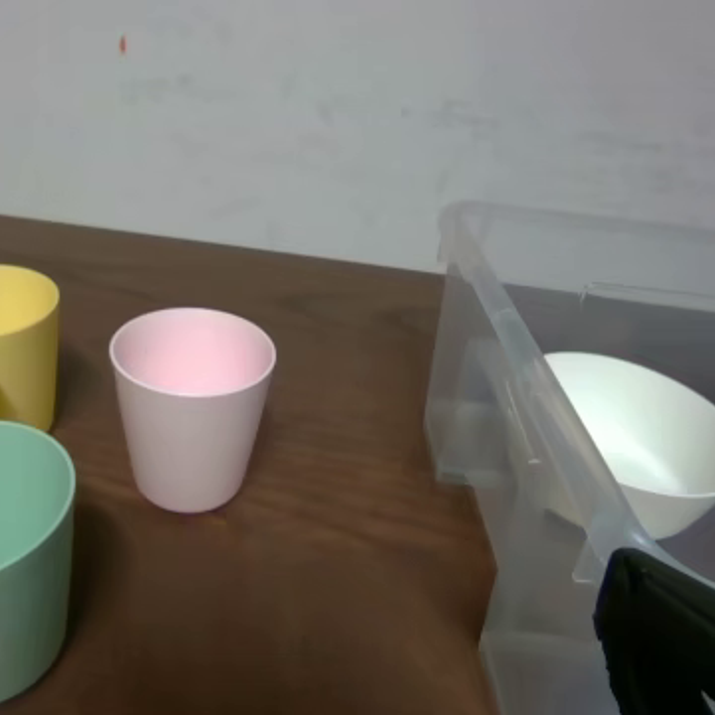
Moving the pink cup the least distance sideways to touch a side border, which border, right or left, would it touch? left
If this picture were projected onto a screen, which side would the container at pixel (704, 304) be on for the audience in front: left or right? right
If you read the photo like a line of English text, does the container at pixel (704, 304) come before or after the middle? after
